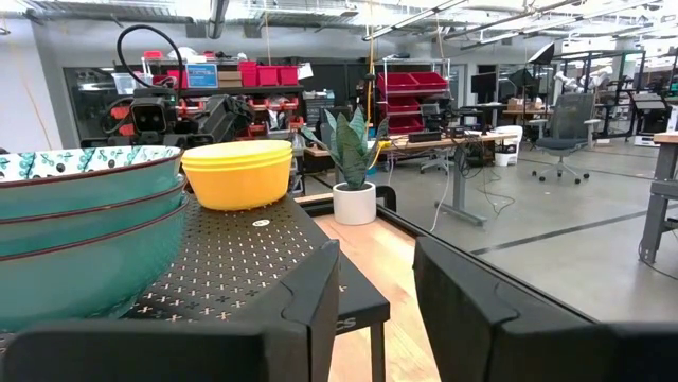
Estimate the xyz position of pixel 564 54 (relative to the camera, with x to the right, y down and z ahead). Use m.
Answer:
(3.767, -2.359, 5.704)

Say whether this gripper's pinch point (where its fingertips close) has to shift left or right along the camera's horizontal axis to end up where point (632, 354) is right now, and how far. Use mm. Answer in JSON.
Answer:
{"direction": "right", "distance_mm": 20}

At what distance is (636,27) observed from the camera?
5709 millimetres

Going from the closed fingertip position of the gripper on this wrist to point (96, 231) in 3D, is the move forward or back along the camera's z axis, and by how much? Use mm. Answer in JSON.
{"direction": "forward", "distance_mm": 30}

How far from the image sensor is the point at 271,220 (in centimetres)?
31.0

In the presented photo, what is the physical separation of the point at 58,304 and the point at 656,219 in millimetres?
3147

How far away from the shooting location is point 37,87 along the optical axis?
471.9 centimetres

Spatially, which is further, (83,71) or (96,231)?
(83,71)

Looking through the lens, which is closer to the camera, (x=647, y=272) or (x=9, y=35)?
(x=647, y=272)

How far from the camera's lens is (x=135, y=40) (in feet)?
17.053

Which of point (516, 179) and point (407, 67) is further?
point (407, 67)

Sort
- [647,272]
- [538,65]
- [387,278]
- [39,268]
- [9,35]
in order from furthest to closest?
[538,65] → [9,35] → [647,272] → [387,278] → [39,268]

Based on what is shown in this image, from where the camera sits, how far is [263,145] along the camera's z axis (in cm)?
38.4

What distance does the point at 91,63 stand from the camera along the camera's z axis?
16.227 ft

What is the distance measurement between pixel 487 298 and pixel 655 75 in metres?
8.017

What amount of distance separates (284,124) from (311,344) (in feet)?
8.769

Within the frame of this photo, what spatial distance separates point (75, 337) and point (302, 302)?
0.037 m

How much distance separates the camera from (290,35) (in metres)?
5.490

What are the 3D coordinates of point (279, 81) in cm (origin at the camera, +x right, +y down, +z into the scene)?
(-46.8, -85.4, 257.3)

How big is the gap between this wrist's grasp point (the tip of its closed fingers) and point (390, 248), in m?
0.512

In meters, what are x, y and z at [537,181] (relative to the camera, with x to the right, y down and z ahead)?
(2.655, -0.169, 4.583)

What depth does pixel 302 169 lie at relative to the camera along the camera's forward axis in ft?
9.271

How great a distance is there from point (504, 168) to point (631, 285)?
11.384ft

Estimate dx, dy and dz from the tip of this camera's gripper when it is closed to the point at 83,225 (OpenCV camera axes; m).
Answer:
(-0.113, -0.006, 0.025)

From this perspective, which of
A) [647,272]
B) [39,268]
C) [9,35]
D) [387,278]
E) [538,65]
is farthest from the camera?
[538,65]

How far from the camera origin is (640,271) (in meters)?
2.239

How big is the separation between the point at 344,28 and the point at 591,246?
4.786 metres
